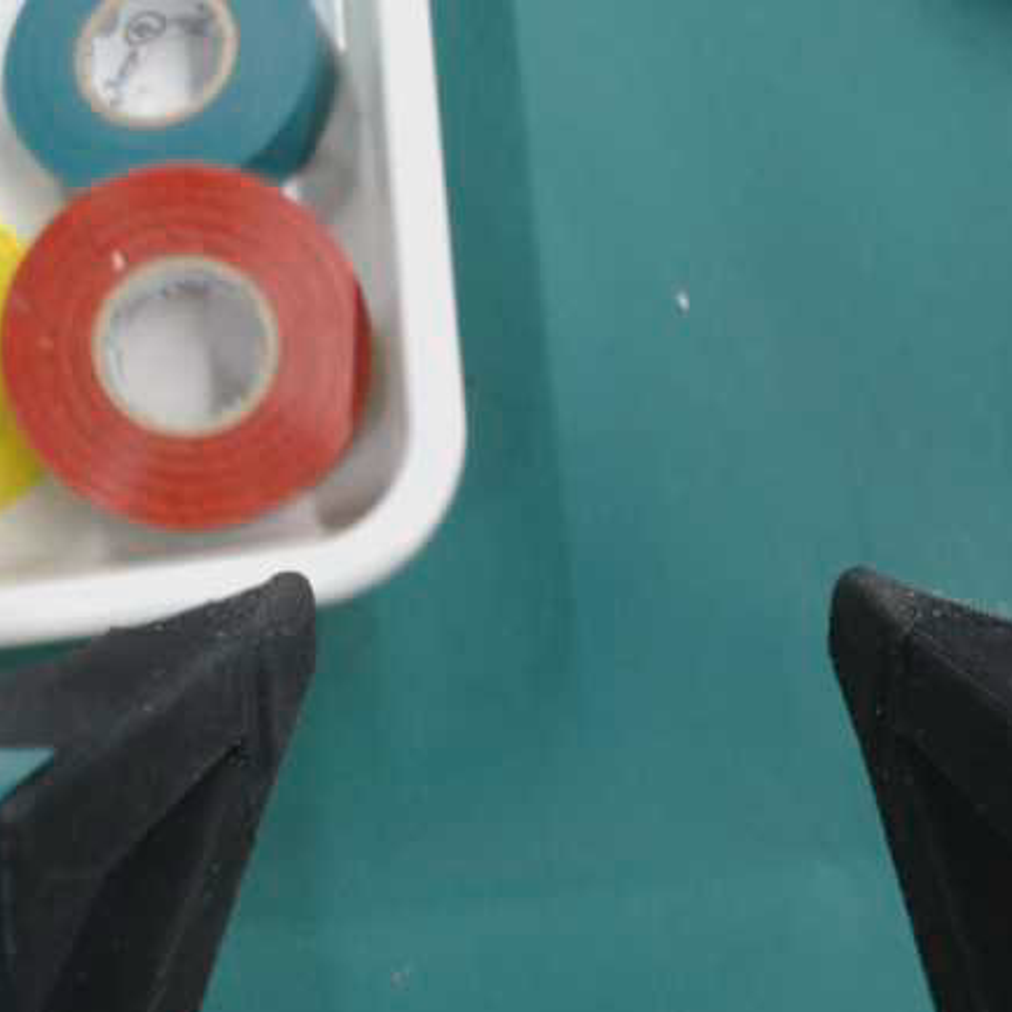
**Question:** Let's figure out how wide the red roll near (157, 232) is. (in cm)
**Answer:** 7.3 centimeters

